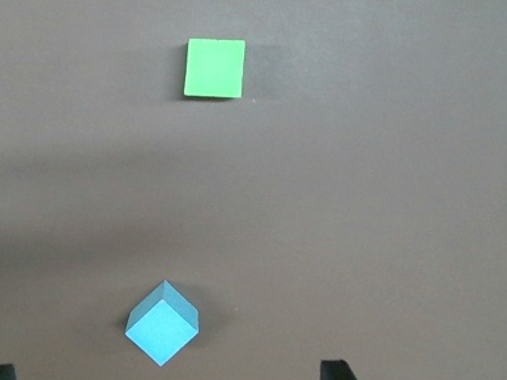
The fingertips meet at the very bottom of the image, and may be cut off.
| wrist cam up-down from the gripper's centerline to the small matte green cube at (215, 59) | Up by 14.1 centimeters |
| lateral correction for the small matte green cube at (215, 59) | Right |
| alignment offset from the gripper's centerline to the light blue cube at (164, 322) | Left by 3.0 centimeters / down by 14.9 centimeters |
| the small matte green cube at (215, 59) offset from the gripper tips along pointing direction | 38.8 centimeters |
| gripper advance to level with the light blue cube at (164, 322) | 40.8 centimeters |
